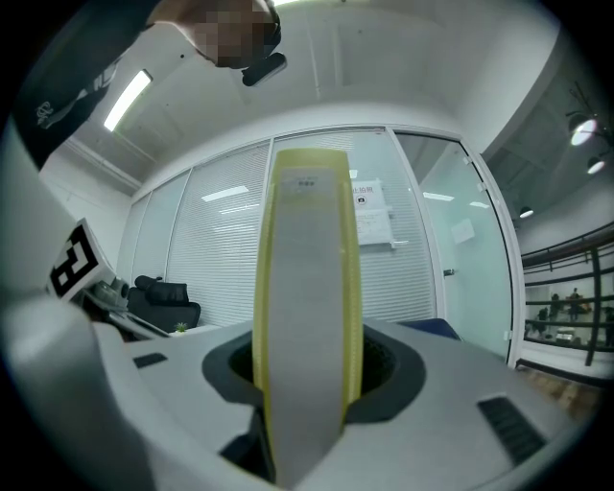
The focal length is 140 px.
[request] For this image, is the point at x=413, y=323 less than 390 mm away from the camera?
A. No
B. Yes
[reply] A.
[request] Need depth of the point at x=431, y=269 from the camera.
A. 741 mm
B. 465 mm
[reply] A.
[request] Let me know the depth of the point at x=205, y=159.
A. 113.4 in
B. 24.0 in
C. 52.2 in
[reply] C.
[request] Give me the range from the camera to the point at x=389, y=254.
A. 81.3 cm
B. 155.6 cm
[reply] A.
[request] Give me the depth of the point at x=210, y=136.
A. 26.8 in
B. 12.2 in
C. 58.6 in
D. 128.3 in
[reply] C.
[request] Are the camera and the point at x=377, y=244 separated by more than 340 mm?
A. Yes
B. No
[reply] A.
